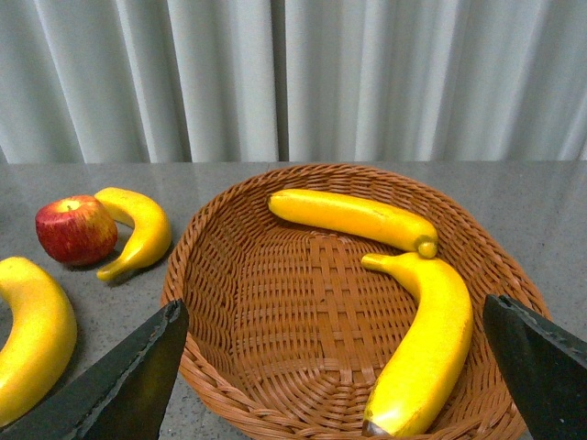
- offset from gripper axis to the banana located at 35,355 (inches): left 7, down 5
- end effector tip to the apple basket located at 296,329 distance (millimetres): 195
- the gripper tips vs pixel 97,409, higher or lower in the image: higher
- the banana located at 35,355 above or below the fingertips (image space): below
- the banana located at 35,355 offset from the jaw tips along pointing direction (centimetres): 9
